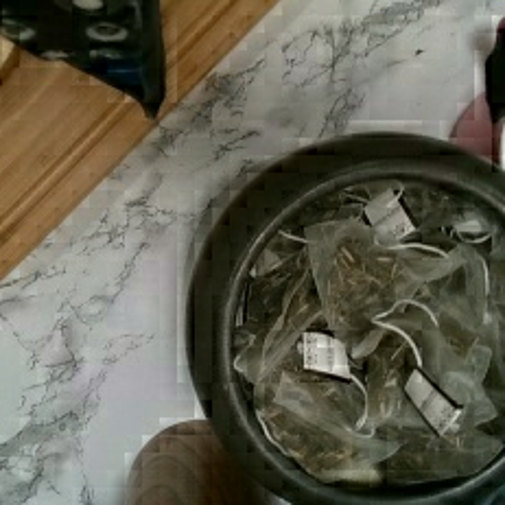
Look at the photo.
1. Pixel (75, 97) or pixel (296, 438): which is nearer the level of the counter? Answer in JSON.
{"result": "pixel (75, 97)"}
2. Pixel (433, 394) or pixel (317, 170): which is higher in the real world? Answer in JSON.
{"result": "pixel (433, 394)"}
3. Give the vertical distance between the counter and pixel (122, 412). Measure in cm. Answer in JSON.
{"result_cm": 0.0}
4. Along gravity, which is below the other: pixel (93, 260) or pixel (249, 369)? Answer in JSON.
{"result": "pixel (93, 260)"}
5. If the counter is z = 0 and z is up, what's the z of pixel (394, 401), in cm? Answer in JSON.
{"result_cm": 15.6}
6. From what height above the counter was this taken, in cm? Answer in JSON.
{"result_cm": 40.1}
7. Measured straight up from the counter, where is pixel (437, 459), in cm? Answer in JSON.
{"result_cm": 14.6}
